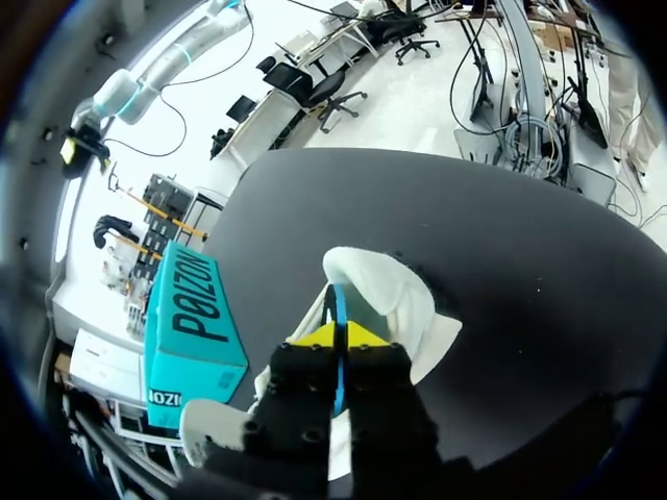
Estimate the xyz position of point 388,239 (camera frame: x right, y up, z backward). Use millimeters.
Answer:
(57, 8, -243)

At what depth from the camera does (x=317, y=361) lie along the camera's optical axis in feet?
0.24

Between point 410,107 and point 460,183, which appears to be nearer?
point 460,183

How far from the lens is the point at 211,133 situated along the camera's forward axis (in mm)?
2217

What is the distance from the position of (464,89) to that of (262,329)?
2.00 m

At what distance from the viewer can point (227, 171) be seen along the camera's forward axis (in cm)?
254.8

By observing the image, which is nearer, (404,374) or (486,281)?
(404,374)

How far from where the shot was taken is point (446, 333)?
0.15 metres

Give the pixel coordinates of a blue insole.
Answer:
[341, 304]

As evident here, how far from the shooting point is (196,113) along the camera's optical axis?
1.98 m

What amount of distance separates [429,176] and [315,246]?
0.18 metres

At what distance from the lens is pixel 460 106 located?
1175mm

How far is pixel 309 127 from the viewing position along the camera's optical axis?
258.7 centimetres

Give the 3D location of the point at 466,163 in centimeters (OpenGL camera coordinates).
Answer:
(15.1, 9.7, -21.2)

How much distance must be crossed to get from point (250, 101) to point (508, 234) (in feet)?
9.87

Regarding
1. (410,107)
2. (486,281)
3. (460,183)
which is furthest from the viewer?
(410,107)

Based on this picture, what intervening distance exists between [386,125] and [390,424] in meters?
1.91

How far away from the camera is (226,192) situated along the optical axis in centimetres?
263.8
